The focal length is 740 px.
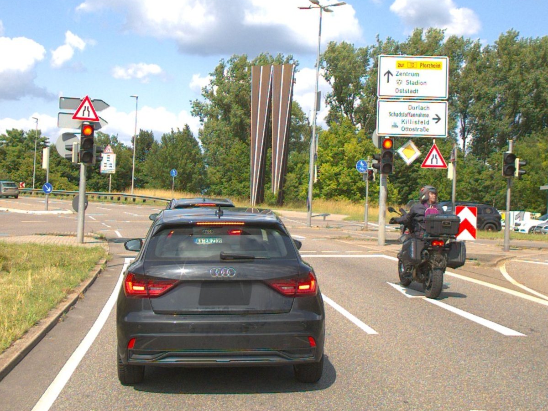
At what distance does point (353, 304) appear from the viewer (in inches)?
417

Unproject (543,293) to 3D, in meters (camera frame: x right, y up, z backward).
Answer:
(4.45, -1.39, -12.56)

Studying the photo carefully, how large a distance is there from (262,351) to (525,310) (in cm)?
615

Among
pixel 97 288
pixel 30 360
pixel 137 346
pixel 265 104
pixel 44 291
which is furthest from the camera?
pixel 265 104

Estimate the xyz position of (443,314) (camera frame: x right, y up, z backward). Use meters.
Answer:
(2.28, -1.40, -10.12)

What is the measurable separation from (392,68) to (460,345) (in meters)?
17.0

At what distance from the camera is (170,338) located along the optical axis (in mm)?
5596

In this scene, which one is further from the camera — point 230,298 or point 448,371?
point 448,371

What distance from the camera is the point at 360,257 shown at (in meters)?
18.6

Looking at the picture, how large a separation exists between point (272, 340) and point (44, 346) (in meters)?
2.99

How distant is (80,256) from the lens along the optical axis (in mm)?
16269

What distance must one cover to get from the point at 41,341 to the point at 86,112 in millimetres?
15034

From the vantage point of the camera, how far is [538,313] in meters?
10.4

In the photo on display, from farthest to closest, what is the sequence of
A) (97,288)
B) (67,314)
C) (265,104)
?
(265,104), (97,288), (67,314)

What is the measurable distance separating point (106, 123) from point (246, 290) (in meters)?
17.3

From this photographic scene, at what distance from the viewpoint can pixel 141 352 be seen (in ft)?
18.3

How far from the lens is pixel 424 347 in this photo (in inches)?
306

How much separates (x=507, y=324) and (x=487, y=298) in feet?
7.86

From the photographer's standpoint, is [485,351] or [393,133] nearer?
[485,351]

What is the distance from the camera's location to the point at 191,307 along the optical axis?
5.73 metres

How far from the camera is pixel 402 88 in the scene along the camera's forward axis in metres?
23.9

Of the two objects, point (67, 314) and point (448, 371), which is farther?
point (67, 314)

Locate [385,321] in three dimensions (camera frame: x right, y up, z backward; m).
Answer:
(1.38, -1.39, -9.33)
